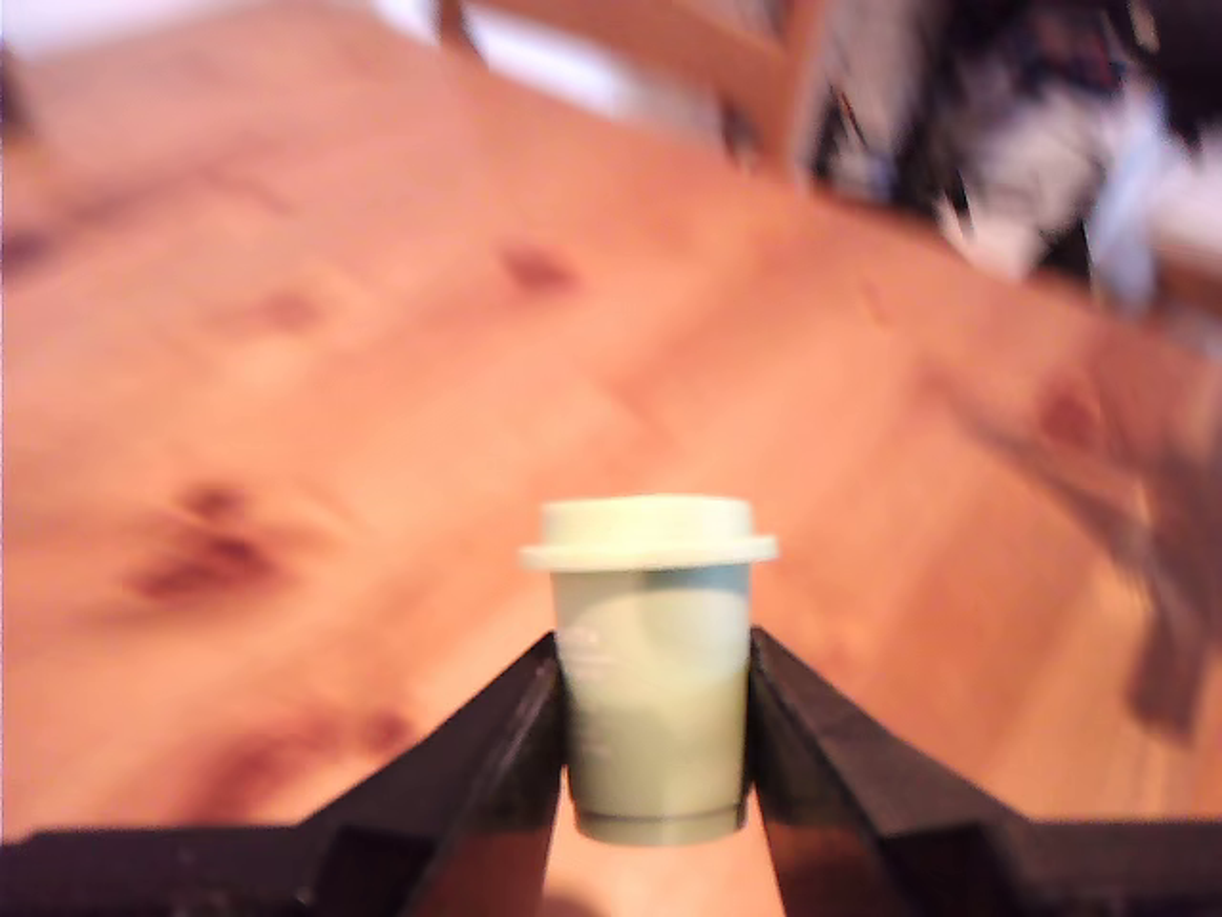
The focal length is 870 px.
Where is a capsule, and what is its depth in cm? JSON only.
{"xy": [655, 667], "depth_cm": 10.6}
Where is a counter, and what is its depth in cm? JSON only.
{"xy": [287, 381], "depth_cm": 33.5}
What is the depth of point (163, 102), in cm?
50.1
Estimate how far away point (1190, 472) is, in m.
0.319
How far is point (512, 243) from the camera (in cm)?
41.1
